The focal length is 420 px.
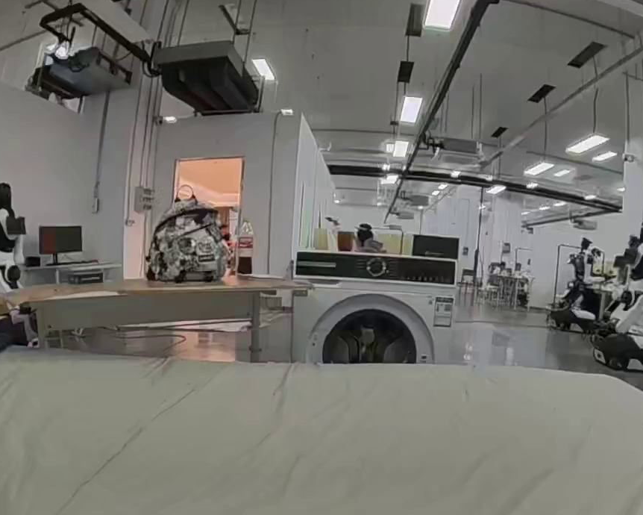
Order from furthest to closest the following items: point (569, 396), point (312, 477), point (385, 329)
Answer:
point (385, 329) > point (569, 396) > point (312, 477)

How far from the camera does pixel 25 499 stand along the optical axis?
351 mm

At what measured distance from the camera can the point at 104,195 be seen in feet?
19.749

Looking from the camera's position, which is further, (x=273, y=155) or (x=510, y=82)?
(x=510, y=82)

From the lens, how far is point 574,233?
6.858m

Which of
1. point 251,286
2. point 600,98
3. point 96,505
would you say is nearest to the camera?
point 96,505

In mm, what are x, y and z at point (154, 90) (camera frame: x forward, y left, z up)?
(6452, 2709, 2823)

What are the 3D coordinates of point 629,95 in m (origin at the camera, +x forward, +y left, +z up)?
(5.663, -4.869, 3.096)

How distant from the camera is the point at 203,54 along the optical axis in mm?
5149

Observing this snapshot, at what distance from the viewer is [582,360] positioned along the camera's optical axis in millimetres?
3984

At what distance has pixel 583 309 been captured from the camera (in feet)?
19.860

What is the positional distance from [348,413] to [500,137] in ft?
28.966

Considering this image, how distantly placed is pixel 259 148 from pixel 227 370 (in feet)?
20.185

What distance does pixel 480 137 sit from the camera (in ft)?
27.766

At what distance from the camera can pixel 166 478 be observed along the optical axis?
16.84 inches

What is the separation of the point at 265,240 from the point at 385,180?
3008 millimetres

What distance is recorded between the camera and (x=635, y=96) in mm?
5534

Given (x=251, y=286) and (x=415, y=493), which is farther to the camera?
(x=251, y=286)

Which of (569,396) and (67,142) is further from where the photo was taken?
(67,142)

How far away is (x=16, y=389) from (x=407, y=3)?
756.9 centimetres

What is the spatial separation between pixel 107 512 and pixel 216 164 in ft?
22.953

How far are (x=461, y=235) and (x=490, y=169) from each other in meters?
1.581

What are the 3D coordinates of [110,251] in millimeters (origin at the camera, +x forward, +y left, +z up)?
(5969, 3130, 236)
